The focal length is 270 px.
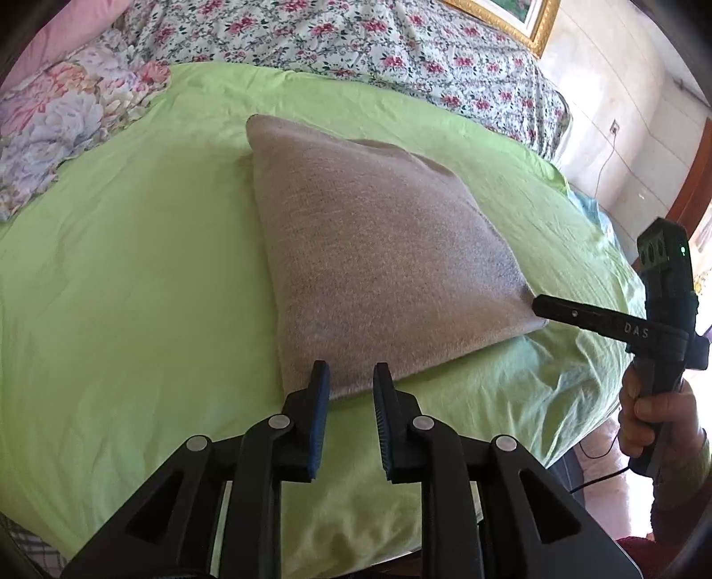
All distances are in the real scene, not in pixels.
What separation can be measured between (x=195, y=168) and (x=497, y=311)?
0.326m

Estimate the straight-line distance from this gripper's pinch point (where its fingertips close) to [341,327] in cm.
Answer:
2.2

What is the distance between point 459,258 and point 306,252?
111 mm

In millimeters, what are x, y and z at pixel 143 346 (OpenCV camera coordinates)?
(-124, 28, 129)

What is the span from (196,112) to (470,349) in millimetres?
521

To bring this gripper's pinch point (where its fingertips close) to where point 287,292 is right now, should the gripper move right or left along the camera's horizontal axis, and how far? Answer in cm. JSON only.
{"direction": "left", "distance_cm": 3.3}

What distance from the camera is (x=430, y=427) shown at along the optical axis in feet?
0.233

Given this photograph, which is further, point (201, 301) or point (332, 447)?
point (201, 301)

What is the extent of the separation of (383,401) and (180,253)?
0.179 m

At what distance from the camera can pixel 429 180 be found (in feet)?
0.771

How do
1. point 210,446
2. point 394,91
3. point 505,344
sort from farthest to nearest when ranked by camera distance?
point 394,91 → point 505,344 → point 210,446

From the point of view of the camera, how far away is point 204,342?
0.143 meters

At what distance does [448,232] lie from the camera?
0.198 meters

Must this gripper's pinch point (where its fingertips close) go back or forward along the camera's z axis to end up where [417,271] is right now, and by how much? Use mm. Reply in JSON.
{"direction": "forward", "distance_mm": 34}

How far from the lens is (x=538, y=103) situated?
56.9 centimetres

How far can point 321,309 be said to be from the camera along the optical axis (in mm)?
136

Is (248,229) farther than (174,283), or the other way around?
(248,229)

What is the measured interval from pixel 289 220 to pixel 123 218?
17.3 cm

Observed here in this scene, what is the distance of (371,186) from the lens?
7.23 inches

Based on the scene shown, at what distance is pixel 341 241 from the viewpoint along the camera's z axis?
0.507 feet

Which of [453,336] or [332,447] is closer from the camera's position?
[332,447]

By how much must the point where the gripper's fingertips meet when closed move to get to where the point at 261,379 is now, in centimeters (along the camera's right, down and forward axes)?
(-4.8, 0.9, 0.9)

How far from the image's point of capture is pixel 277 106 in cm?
40.7

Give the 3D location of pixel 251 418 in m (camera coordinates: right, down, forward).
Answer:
(-0.051, 0.061, 0.125)

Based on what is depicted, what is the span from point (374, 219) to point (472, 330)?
9.3 centimetres

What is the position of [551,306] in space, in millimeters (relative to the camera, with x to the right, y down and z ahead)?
(159, 6, 178)

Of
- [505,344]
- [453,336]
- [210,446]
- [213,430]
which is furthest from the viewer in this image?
[505,344]
